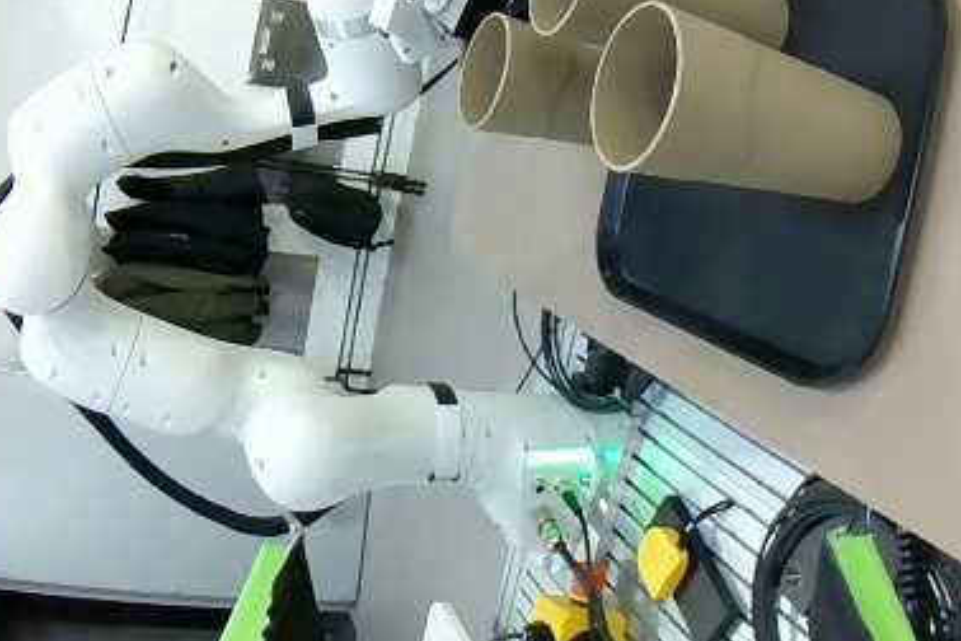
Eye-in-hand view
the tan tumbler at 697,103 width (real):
7.1 centimeters
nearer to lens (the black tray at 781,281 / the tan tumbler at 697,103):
the tan tumbler
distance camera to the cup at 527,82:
62.3 centimeters
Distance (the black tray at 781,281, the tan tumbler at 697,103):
19.5 centimeters
